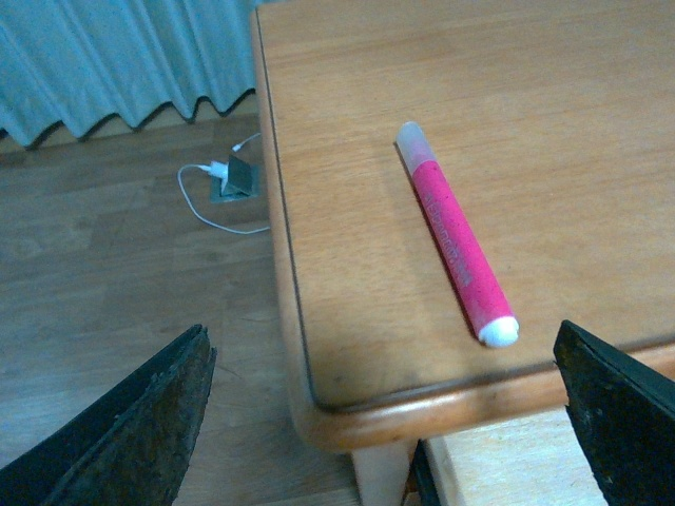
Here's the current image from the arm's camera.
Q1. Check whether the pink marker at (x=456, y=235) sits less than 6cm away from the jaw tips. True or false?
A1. False

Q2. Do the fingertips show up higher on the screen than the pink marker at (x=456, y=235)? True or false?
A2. False

